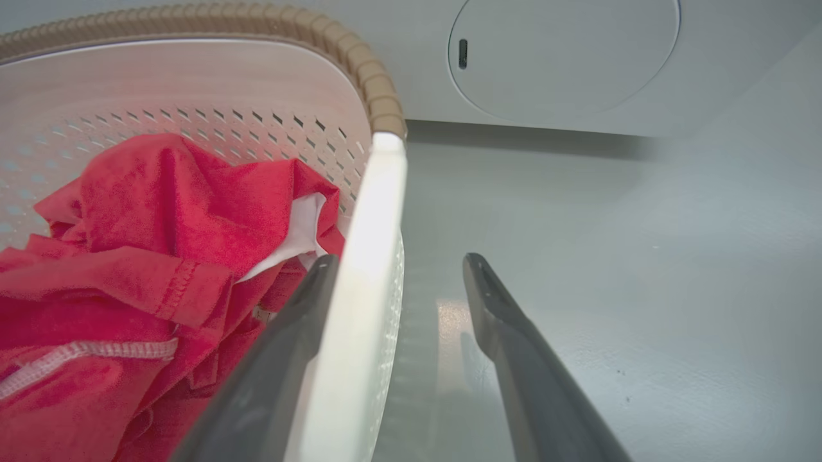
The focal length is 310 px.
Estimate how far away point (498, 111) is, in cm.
22.4
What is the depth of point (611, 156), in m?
0.240
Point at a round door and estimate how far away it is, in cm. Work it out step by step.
Position in the image: (565, 58)
Endpoints: (448, 61), (664, 61)
Size in the image = 664 − 448 = 216 px
Actual size ≈ 12.0 cm
Depth = focal length × actual size ÷ size in the image = 310 × 12.0 ÷ 216 = 17.2 cm
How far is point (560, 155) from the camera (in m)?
0.249
